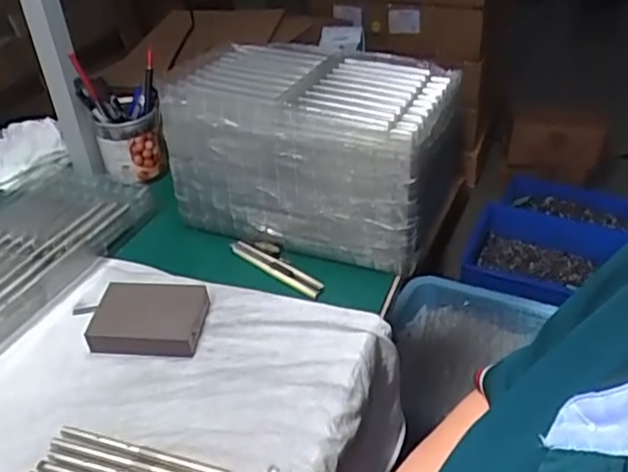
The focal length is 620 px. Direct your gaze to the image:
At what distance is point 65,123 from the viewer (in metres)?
0.766

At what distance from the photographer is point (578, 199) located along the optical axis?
1.780 meters

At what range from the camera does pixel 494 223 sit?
63.11 inches

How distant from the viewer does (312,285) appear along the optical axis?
2.027ft

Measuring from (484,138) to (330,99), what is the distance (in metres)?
1.414

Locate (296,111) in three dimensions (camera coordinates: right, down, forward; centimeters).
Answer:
(-1.6, -11.8, 58.4)

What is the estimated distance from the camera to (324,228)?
63.1cm

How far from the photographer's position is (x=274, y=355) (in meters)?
0.545

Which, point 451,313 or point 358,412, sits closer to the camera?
point 358,412

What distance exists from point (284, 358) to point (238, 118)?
233 mm

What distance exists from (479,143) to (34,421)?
160.0 cm

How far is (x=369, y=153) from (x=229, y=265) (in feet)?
0.668

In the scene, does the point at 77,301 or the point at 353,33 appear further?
the point at 353,33

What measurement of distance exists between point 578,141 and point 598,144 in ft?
0.226

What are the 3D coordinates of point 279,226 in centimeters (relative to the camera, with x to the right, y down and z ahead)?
(-3.7, -1.0, 65.5)

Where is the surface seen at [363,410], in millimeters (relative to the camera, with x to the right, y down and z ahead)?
(42, 146, 518)

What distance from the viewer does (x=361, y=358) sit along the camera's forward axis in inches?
21.09

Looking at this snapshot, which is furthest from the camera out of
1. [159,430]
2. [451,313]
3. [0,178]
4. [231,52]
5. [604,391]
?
[451,313]

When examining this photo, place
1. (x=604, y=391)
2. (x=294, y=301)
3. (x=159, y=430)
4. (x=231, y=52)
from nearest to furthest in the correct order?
(x=604, y=391) → (x=159, y=430) → (x=294, y=301) → (x=231, y=52)

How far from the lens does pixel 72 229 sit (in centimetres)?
67.7

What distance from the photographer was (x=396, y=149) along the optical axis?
1.807ft

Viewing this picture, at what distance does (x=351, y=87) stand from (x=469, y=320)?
1.567 feet

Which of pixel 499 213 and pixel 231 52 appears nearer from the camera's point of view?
pixel 231 52
